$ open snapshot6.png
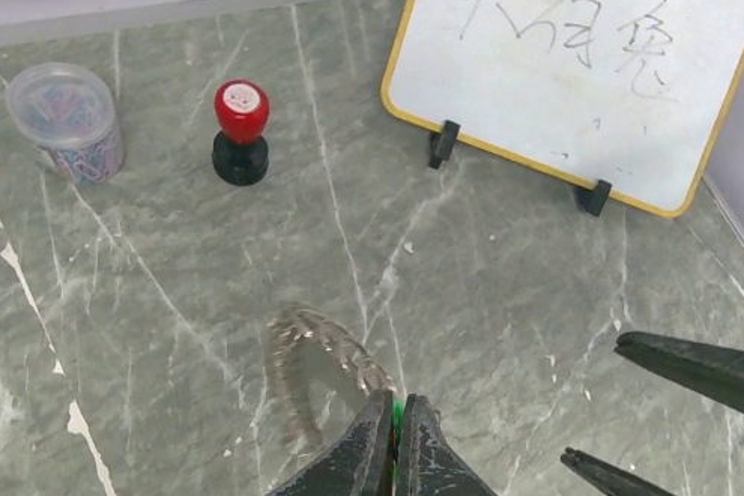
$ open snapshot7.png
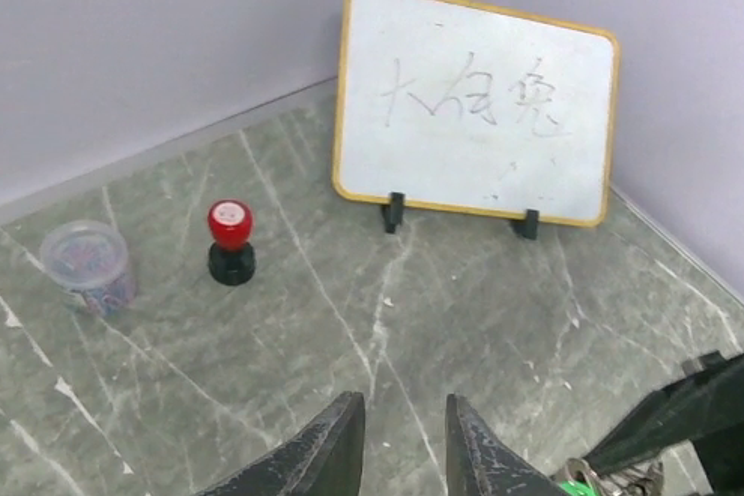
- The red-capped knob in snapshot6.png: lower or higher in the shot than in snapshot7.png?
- Higher.
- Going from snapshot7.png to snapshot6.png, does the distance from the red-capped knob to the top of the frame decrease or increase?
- Decrease.
